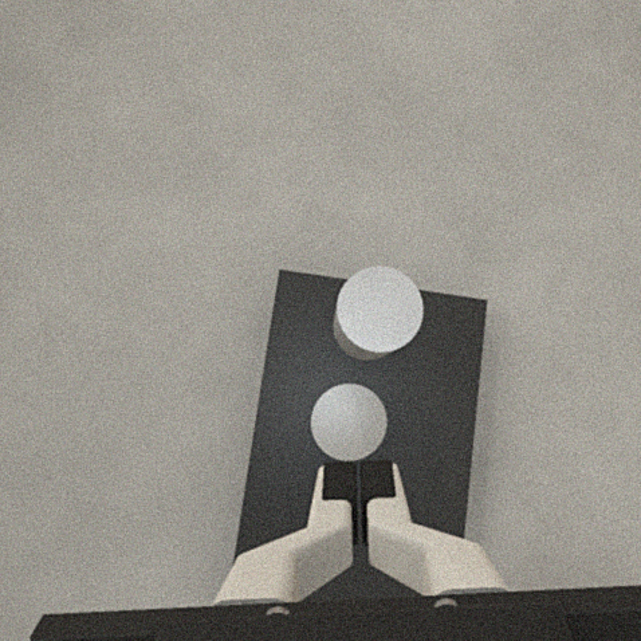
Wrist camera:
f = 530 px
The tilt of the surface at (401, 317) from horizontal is 0 deg.
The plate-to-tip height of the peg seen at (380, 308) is 5.6 cm.
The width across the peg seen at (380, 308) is 3.1 cm.
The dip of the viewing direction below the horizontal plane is 83 deg.
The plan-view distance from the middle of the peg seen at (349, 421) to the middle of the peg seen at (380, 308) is 4.4 cm.
